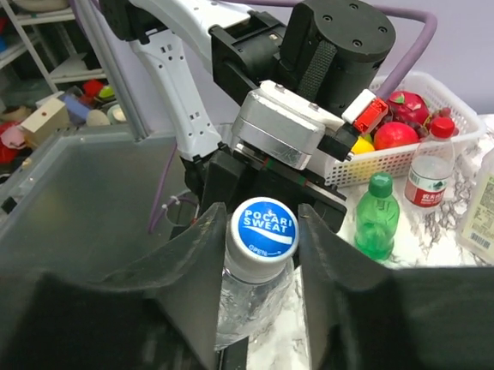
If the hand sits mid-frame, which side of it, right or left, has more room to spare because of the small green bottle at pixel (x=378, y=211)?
Left.
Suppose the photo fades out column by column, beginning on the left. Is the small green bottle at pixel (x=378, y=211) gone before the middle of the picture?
No.
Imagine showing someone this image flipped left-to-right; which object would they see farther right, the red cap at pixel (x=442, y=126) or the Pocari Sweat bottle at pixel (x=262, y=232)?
The Pocari Sweat bottle.
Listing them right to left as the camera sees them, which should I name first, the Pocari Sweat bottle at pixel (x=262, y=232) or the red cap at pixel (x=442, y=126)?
The red cap.
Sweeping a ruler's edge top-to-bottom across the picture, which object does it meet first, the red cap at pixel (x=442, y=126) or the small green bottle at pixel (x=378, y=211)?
The red cap.
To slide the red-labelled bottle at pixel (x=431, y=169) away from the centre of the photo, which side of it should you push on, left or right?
Left.
